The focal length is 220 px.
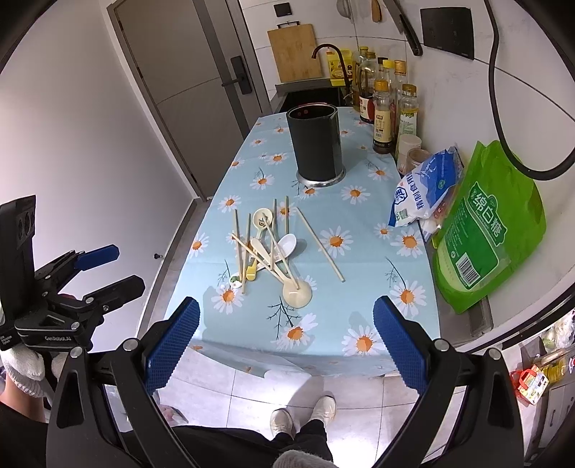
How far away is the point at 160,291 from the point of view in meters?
1.51

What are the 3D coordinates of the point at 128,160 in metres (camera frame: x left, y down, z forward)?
(1.131, -0.564, 1.220)

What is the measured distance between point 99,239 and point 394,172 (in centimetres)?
155.2

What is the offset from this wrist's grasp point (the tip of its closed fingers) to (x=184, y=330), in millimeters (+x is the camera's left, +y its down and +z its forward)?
(50, 8, -36)

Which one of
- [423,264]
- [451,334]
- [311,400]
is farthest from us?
[311,400]

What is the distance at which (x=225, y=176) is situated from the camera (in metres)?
0.60

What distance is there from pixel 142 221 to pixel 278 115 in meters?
1.25

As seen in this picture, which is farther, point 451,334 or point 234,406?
point 234,406

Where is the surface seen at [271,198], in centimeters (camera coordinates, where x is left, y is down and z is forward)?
(3.2, -9.2, 49.6)

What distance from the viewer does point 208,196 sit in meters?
2.03

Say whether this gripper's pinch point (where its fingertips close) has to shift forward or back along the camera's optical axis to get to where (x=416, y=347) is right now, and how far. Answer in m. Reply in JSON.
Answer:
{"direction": "back", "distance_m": 0.063}

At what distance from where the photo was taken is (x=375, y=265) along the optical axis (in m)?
0.34

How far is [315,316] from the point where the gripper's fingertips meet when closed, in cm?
20.2

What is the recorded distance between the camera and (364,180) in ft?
1.54

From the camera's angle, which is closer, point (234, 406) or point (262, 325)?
point (262, 325)

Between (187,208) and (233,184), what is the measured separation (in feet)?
5.22

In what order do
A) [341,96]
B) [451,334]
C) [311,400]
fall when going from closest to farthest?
[451,334], [311,400], [341,96]

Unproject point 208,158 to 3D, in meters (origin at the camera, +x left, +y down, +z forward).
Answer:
(0.631, -0.667, 1.670)

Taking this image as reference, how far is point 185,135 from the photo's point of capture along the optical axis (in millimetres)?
1488

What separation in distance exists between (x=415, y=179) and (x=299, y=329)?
0.33m

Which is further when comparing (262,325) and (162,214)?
(162,214)

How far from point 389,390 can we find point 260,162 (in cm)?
115.9

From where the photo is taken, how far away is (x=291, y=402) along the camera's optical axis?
2.966 ft

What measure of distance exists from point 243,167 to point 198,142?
4.014 ft

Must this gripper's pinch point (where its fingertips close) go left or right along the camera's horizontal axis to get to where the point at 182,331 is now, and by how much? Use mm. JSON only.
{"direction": "left", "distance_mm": 50}

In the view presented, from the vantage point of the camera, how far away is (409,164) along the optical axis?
0.38 metres

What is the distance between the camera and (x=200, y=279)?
0.40 meters
